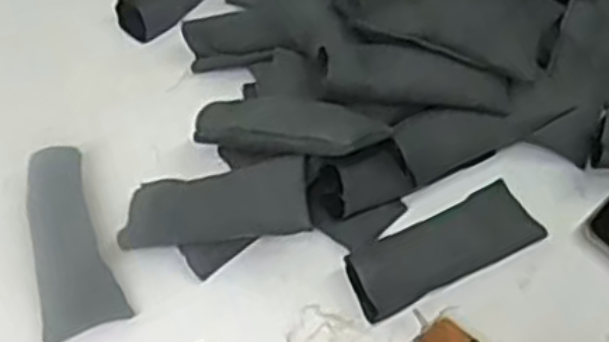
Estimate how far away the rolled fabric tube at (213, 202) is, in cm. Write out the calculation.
Opposite edges: (118, 234), (308, 212)
True size ≈ 10.0 cm
Apparent size = √((308 − 118)² + (234 − 212)²) = 191 px
Focal length ≈ 870 px
Depth = focal length × true size / apparent size = 870 × 10.0 / 191 = 45.5 cm
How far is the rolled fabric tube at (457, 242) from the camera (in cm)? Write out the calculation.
Opposite edges: (355, 294), (526, 210)
True size ≈ 9.9 cm
Apparent size = √((526 − 355)² + (294 − 210)²) = 191 px
Depth = focal length × true size / apparent size = 870 × 9.9 / 191 = 45.1 cm
